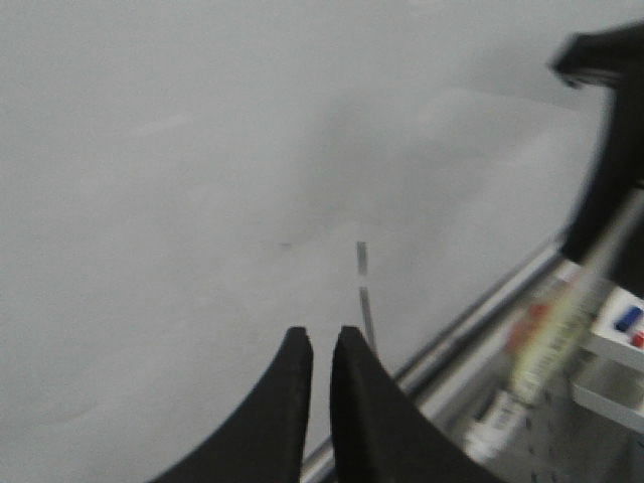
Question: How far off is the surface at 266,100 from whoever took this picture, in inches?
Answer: 8.8 inches.

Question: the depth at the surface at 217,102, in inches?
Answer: 8.2 inches.

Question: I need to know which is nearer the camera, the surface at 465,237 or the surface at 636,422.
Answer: The surface at 465,237.

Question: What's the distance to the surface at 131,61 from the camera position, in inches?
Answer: 7.3 inches.

